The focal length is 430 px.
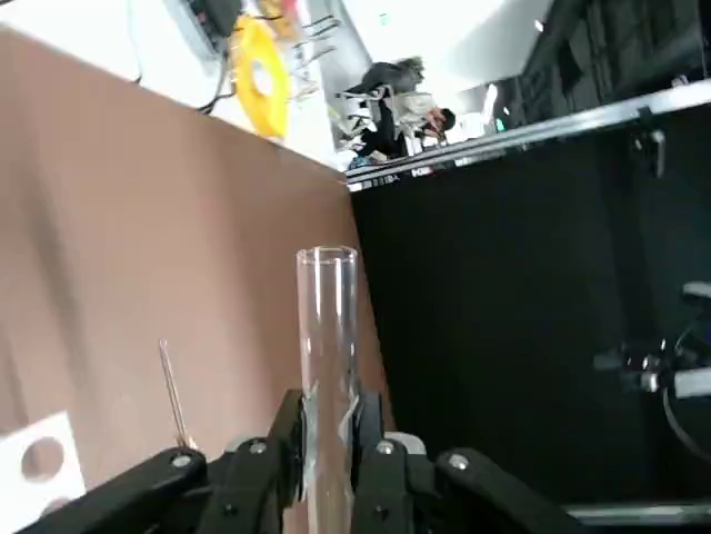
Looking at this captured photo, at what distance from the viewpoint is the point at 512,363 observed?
1329mm

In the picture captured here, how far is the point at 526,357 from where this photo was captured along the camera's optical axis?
4.322 feet

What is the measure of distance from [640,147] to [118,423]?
1.35m

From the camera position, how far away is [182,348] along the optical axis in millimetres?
477

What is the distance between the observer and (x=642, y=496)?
1.27 meters

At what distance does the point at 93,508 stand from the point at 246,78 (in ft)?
2.49

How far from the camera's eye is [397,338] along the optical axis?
1.41 metres

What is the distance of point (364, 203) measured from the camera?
4.559ft

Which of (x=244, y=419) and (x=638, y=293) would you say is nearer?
(x=244, y=419)

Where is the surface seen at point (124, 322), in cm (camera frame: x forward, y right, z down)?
(40.6, -22.0, 4.6)

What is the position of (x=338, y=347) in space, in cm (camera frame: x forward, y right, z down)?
(13.3, -0.6, 2.3)

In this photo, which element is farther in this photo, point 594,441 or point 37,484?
point 594,441

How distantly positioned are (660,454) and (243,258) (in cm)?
134.0

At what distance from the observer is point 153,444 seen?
41.2 cm

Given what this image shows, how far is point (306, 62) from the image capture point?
96.5 cm

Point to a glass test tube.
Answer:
[328, 334]

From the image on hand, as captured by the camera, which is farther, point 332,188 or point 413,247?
point 413,247

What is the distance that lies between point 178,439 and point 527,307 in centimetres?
111.0
